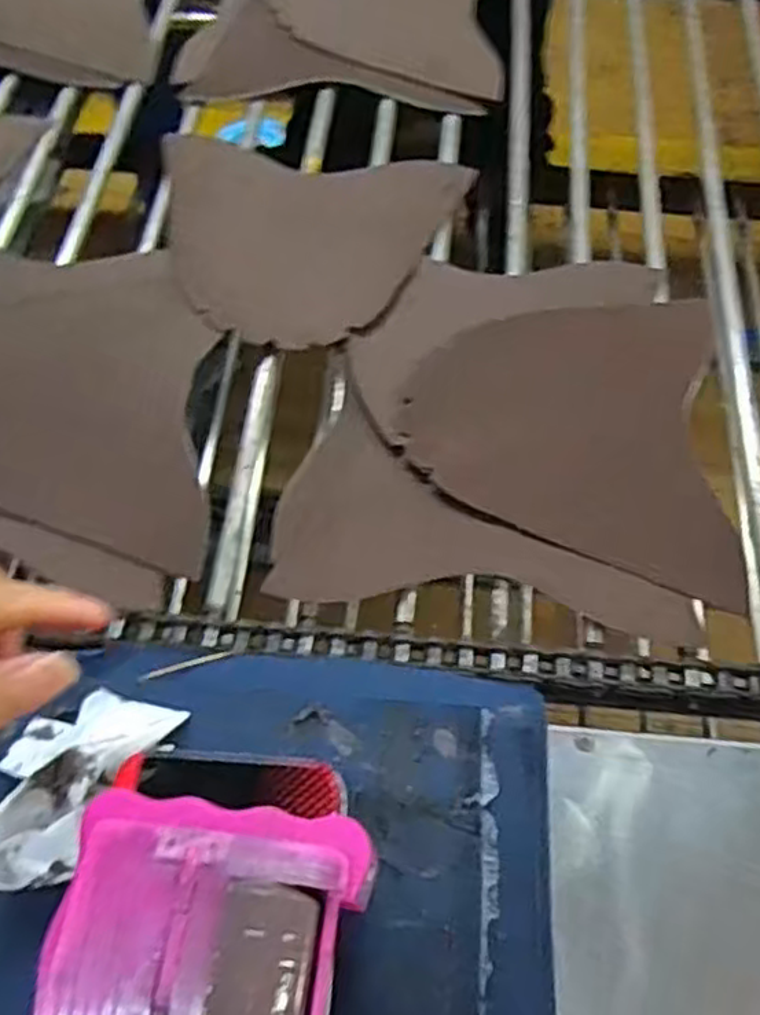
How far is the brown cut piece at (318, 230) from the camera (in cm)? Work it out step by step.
Edges: (164, 144), (475, 178)
True span ~ 24.6 cm
Apparent span = sqrt((475 - 164)**2 + (178 - 144)**2) = 313 px
Focal length ~ 870 px
Distance = focal length * true span / apparent span = 870 * 24.6 / 313 = 68.4 cm
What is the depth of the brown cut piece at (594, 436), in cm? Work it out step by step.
Edges: (423, 362), (744, 609)
True span ~ 28.0 cm
Apparent span = sqrt((744 - 423)**2 + (609 - 362)**2) = 405 px
Distance = focal length * true span / apparent span = 870 * 28.0 / 405 = 60.1 cm
